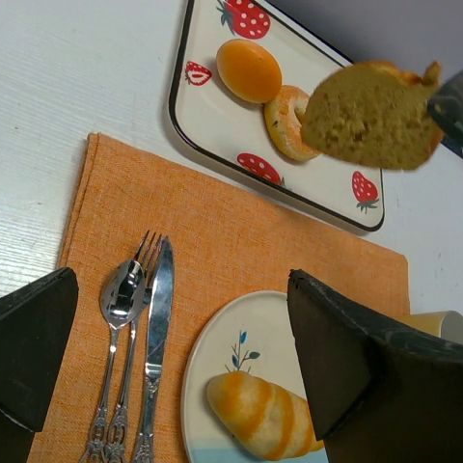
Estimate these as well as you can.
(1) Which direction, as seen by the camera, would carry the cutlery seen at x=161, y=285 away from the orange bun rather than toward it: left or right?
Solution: Left
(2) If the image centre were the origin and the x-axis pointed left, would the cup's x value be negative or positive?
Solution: Negative
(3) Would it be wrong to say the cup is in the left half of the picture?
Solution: Yes
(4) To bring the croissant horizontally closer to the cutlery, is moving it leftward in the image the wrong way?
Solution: No
